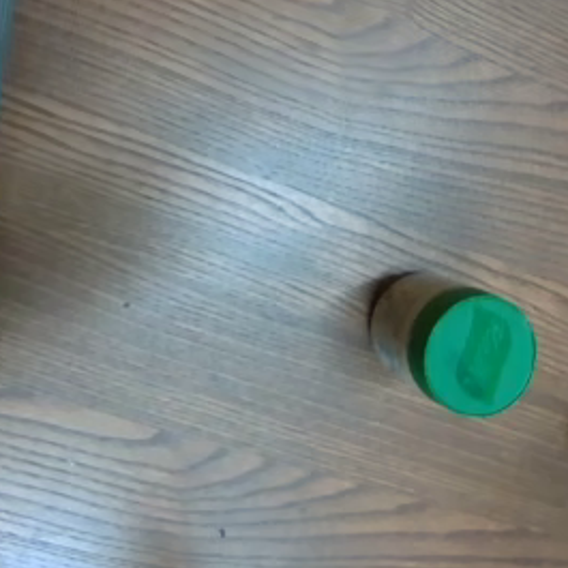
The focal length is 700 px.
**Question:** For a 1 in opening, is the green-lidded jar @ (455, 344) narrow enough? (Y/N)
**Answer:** N.

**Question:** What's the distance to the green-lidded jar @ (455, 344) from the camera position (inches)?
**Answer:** 14.2

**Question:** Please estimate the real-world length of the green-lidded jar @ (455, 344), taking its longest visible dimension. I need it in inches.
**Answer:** 3.9

